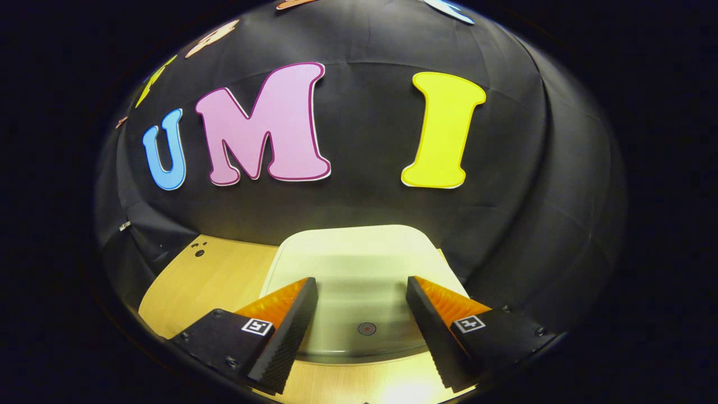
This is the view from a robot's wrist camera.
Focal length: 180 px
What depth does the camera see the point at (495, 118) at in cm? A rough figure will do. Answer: 28 centimetres
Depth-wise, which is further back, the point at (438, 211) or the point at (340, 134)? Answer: the point at (438, 211)
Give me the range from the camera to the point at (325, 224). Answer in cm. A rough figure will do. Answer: 51 centimetres
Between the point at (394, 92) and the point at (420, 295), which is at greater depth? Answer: the point at (394, 92)
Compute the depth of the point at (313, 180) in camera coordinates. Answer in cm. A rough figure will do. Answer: 41 centimetres
